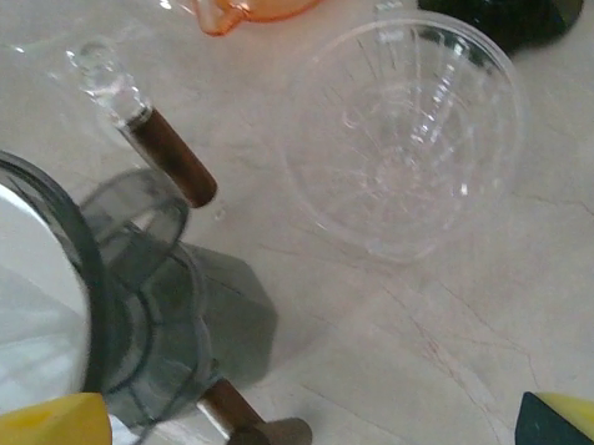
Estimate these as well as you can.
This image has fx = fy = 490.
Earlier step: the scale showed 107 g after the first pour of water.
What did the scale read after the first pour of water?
The scale read 107 g after the first pour.
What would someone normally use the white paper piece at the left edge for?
It looks like a paper filter, which is normally used to strain the grounds out of brewed coffee.
Depth order question: does the spot at pixel (493, 357) come after the grey dripper at (151, 308) going away from the camera? Reply YES or NO.
YES
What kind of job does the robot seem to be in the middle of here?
Setting up pour-over coffee
From this vantage point, how far off is the spot at pixel (124, 234)?
13.4 cm
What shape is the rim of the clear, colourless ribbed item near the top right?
Round, like a circle
